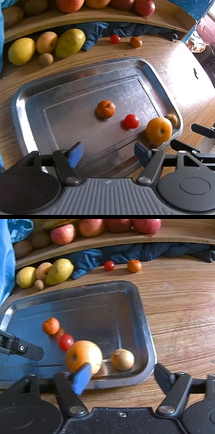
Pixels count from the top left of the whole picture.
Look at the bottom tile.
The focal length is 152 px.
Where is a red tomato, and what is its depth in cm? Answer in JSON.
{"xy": [65, 342], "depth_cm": 20.8}
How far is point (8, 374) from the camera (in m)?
0.20
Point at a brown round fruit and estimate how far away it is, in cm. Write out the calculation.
Position in the image: (123, 359)
Endpoints: (110, 357), (134, 362)
Size in pixels = sqrt((134 - 110)^2 + (362 - 357)^2) = 25 px
True size ≈ 3.1 cm
Depth = focal length * true size / size in pixels = 152 * 3.1 / 25 = 18.8 cm
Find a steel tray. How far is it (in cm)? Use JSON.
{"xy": [141, 311], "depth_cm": 23.6}
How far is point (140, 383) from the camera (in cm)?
18.4
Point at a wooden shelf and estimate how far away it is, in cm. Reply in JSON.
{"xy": [181, 236], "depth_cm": 30.5}
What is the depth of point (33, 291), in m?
0.33
